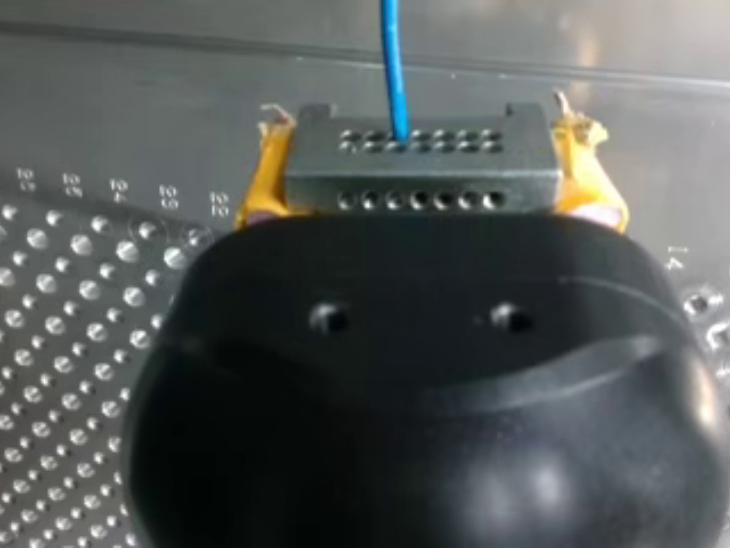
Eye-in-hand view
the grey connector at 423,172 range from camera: 11 cm.
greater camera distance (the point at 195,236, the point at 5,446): The point at 5,446.
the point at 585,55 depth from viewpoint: 20 cm.
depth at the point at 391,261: 8 cm.
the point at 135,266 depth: 28 cm.
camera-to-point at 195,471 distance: 7 cm.
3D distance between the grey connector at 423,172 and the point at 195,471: 6 cm.
